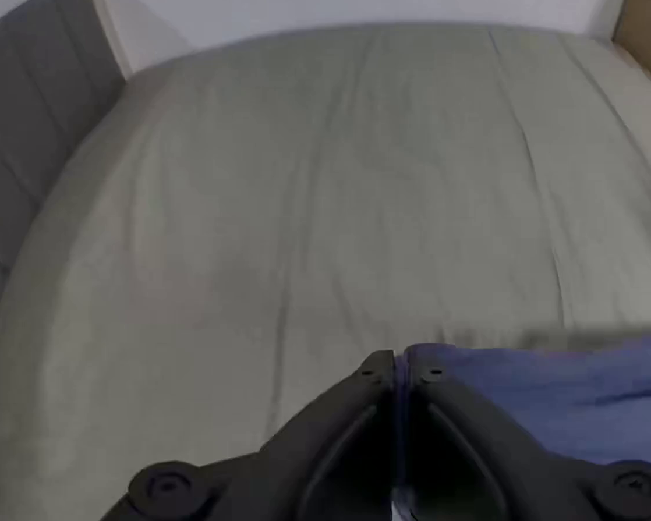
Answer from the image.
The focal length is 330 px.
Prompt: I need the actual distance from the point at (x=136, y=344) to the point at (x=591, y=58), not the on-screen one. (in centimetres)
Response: about 103.8 centimetres

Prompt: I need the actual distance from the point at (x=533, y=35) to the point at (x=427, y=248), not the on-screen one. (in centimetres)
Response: about 74.4 centimetres

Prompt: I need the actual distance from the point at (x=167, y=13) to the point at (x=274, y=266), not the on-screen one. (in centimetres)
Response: about 80.6 centimetres

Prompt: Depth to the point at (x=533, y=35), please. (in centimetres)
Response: about 59.0 centimetres

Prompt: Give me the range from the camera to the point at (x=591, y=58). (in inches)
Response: about 20.3 inches

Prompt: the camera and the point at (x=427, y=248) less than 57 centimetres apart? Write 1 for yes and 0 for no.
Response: 1

